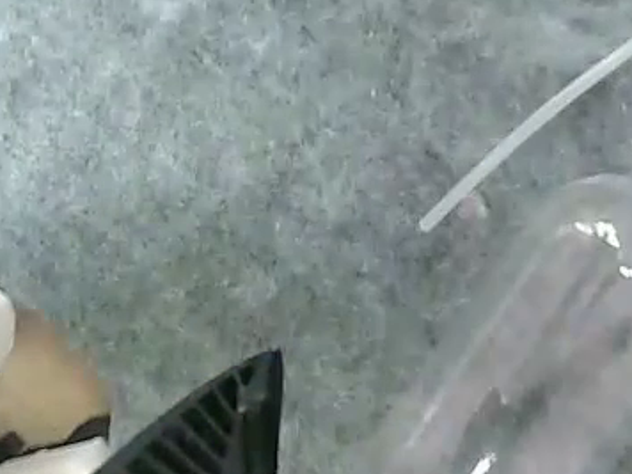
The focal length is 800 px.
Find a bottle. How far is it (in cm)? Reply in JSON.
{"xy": [599, 306], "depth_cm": 18.3}
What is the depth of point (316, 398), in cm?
19.3
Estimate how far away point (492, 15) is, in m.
0.178
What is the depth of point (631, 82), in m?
0.177
